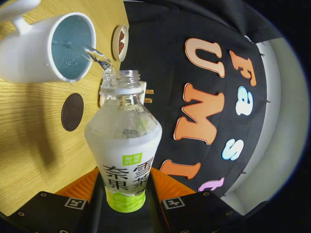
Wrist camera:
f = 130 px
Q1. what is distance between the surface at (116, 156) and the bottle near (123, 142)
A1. 1.4 cm

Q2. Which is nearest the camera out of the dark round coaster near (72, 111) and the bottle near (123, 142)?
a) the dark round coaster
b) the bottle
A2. b)

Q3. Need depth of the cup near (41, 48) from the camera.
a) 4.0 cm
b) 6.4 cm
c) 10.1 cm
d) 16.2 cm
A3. a)

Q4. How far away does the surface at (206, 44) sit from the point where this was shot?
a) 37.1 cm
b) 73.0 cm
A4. b)

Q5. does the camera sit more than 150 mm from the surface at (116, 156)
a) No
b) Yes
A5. a)

